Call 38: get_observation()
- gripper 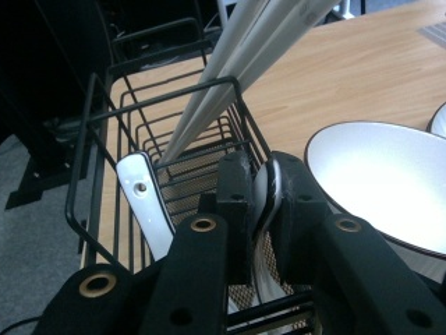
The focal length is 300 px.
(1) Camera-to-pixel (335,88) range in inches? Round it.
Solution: 15 inches.
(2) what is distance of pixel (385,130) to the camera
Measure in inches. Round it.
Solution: 8 inches.
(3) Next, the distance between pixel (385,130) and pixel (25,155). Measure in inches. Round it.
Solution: 65 inches.
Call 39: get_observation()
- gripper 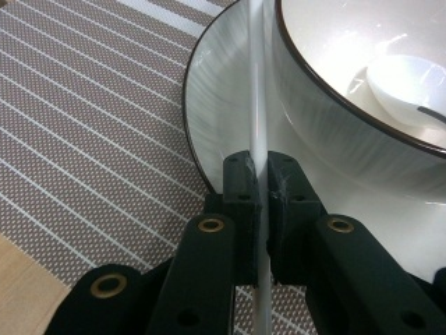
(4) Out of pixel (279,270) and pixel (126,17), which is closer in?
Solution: Pixel (279,270).
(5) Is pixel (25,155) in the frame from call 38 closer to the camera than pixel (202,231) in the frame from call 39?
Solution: No.
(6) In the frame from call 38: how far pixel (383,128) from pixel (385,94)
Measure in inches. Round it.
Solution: 7 inches.
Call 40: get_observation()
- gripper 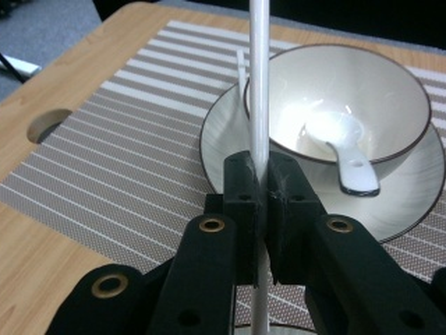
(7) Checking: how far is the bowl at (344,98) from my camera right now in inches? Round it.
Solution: 9 inches.
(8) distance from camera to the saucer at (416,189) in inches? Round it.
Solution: 8 inches.
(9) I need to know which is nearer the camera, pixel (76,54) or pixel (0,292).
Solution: Pixel (0,292).
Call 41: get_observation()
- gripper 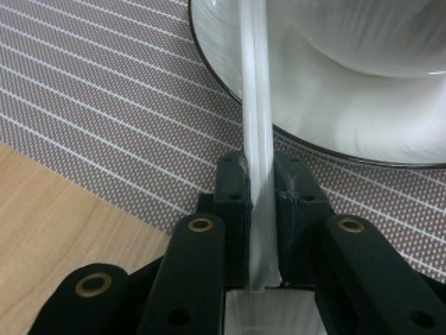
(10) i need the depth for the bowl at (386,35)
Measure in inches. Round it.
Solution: 4 inches.
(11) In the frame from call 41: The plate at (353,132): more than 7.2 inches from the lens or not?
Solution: No.
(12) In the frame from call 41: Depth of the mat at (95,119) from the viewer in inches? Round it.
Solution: 6 inches.
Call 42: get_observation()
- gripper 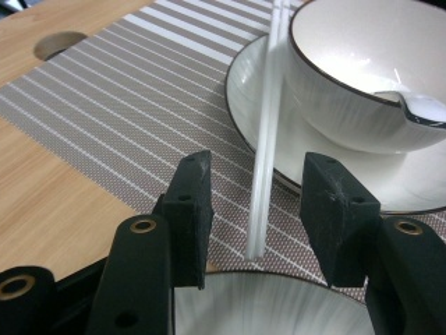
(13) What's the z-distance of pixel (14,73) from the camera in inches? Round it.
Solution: 10 inches.
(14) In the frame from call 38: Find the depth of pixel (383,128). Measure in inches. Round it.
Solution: 8 inches.
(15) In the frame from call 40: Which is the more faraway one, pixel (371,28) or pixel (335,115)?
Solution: Pixel (371,28).
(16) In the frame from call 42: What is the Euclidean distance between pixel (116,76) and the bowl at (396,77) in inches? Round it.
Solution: 8 inches.
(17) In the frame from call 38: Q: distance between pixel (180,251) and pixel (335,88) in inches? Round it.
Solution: 14 inches.
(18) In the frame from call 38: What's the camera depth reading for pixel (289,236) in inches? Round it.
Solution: 3 inches.
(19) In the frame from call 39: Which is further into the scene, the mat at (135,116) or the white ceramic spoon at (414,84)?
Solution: The mat.
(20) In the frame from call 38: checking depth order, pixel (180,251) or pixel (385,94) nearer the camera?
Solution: Pixel (180,251).
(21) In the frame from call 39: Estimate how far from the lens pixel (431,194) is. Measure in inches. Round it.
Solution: 3 inches.
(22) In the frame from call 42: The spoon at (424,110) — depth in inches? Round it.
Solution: 4 inches.
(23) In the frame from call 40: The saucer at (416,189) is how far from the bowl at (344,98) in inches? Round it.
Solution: 3 inches.
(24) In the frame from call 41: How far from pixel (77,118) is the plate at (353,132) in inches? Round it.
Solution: 5 inches.
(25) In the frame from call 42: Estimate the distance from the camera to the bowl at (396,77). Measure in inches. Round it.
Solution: 8 inches.
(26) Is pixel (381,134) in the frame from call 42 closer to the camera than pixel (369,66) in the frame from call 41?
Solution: No.
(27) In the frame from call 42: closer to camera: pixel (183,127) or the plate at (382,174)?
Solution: The plate at (382,174).
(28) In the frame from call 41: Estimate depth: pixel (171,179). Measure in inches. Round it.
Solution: 6 inches.
